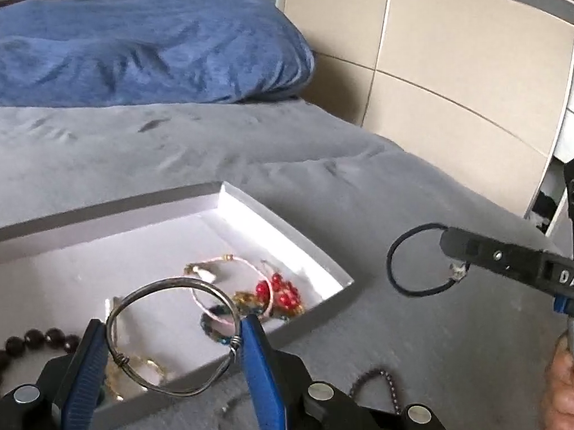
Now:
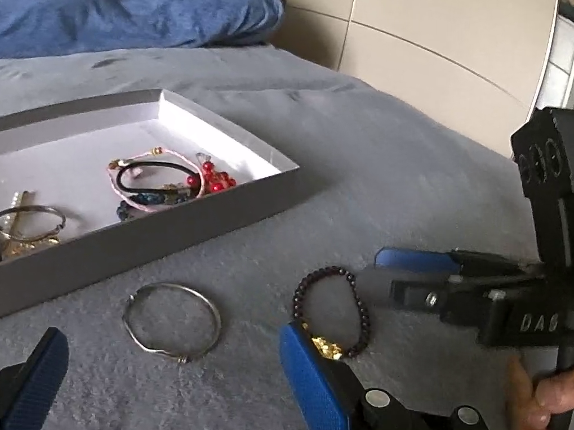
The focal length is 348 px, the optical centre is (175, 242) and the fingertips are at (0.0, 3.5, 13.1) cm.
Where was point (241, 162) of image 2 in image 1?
[301, 267]
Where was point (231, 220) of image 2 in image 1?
[297, 334]
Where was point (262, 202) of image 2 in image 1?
[321, 314]
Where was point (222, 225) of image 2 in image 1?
[288, 337]
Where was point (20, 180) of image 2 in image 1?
[98, 278]
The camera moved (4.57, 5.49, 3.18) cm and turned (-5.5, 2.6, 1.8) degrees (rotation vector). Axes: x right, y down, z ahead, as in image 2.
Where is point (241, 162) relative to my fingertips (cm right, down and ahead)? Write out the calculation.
Match in image 1: (301, 267)
Lens distortion: small
Corrected for the turn = (301, 267) rotated by (5.5, -2.6, -1.8) degrees = (283, 230)
Parallax in y = 230 − 162 = 68 px
Pixels from centre = 230 − 242 = -12 px
Depth = (focal length × move down − pixels from centre × move ahead) / parallax = (348 × 5.49 − (-12) × 3.18) / 68 = (1910.52 − (-38.16)) / 68 = 1948.68 / 68 = 28.7 cm
Right of the camera ≈ 5.7 cm
Down from the camera ≈ -6.8 cm
From the fingertips = (right, down, depth) − fingertips = (5.7, -6.8, 28.7) − (0.0, 3.5, 13.1) = (5.7, -10.3, 15.6) cm
If I closed now, would that point be between the fingertips? no
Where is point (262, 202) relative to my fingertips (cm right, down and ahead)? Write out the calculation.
Match in image 1: (321, 314)
Lens distortion: too large to triangulate
Depth by eye ≈ 22.6 cm
Right of the camera ≈ 5.8 cm
Down from the camera ≈ -2.6 cm
From the fingertips = (right, down, depth) − fingertips = (5.8, -2.6, 22.6) − (0.0, 3.5, 13.1) = (5.8, -6.1, 9.5) cm
If I closed now, would that point be between the fingertips? no
